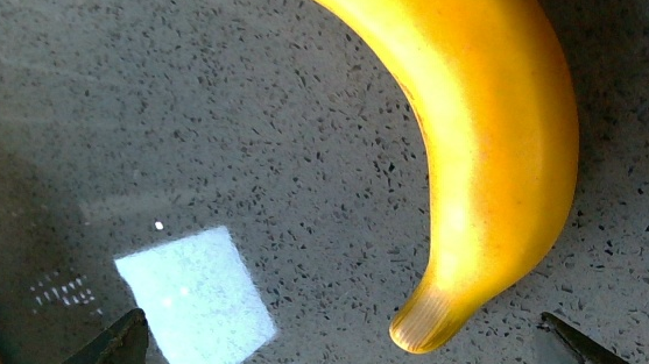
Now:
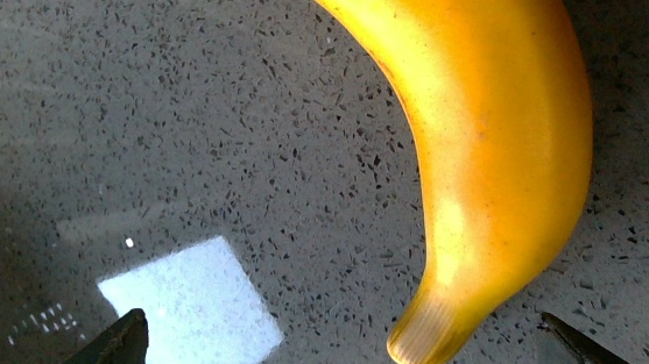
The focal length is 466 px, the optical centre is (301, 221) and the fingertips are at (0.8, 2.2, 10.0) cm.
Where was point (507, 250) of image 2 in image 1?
[499, 253]
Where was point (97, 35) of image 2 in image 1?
[143, 35]
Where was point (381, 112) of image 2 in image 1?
[398, 125]
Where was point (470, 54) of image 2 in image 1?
[479, 85]
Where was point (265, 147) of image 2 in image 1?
[291, 147]
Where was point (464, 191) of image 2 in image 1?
[466, 200]
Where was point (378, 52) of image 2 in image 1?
[402, 77]
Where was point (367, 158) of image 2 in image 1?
[383, 165]
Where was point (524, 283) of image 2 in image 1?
[512, 282]
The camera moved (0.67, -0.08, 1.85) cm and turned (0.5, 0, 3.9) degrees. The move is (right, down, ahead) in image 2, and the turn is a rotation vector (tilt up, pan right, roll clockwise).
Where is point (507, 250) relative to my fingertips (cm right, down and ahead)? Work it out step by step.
Same point in image 1: (499, 253)
Lens distortion: small
Corrected for the turn = (499, 253) rotated by (-0.5, 0, -3.9) degrees = (501, 244)
Disparity in x = 501 - 507 = -6 px, too small to triangulate
Depth ~ 10.2 cm
Right of the camera = (x - centre x) * depth / focal length = (507 - 301) * 10.2 / 466 = 4.5 cm
Down from the camera = (y - centre y) * depth / focal length = (250 - 221) * 10.2 / 466 = 0.6 cm
Offset = (right, down, depth) - fingertips = (4.5, 0.6, 10.2) - (0.8, 2.2, 10.0) = (3.7, -1.6, 0.2) cm
Would the fingertips close on that exact spot? maybe
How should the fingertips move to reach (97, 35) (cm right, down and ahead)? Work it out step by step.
Same point in image 1: (143, 35)
Lens distortion: small
Corrected for the turn = (143, 35) rotated by (-0.5, 0, -3.9) degrees = (131, 51)
Disparity in x = 131 - 97 = 34 px
Pixels from centre = 131 - 301 = -170 px
Depth = (focal length * move right - pixels from centre * move ahead) / disparity = (466 * 0.67 - (-170) * 1.85) / 34 = (312.22 - (-314.5)) / 34 = 626.72 / 34 = 18.4 cm
Right of the camera ~ -8.2 cm
Down from the camera ~ -7.5 cm
Offset = (right, down, depth) - fingertips = (-8.2, -7.5, 18.4) - (0.8, 2.2, 10.0) = (-9.0, -9.7, 8.4) cm
Would the fingertips close on that exact spot? no
